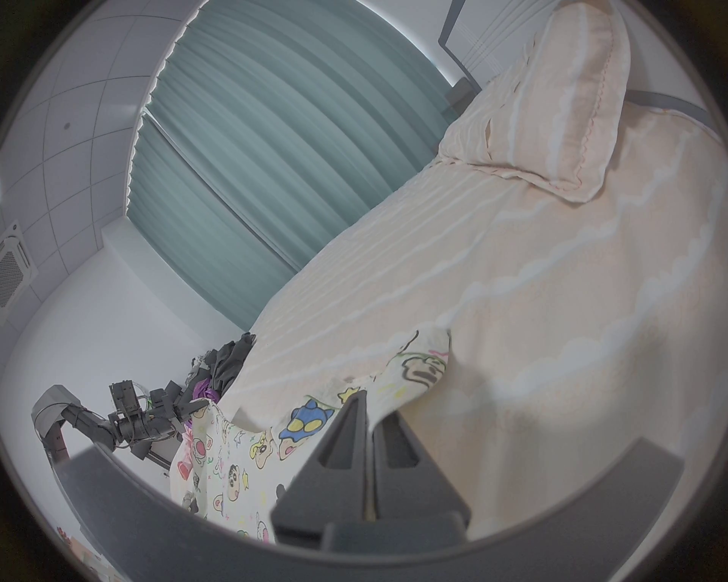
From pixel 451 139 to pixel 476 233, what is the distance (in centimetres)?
49.5

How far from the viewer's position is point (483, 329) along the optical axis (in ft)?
0.41

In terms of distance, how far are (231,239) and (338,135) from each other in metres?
1.30

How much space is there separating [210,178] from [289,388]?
190.4 centimetres

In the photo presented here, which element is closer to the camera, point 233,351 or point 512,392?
point 512,392

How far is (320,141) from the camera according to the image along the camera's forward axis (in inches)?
42.02

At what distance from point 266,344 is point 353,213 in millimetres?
1073

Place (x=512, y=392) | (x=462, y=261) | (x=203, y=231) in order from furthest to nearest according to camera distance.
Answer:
(x=203, y=231) > (x=462, y=261) > (x=512, y=392)

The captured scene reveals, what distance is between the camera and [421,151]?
1.04m

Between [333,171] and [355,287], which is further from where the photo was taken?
[333,171]

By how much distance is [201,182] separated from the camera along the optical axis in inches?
50.06

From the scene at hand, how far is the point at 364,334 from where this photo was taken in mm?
236

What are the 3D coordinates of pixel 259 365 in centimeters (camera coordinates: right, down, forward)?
(-28.9, 20.4, 48.3)

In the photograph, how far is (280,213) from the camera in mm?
1404

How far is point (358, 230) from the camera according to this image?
0.81m

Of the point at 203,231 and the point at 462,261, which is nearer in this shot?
the point at 462,261

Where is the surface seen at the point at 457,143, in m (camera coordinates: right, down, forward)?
(0.256, -0.406, 0.427)

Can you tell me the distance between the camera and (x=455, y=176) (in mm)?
393

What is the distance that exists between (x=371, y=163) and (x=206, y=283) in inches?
89.69

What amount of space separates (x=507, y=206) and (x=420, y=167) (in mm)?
1162

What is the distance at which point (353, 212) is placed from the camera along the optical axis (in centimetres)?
133.1

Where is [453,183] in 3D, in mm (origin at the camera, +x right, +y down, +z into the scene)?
(196, -238, 374)

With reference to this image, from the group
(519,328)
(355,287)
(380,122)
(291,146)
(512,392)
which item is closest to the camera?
(512,392)
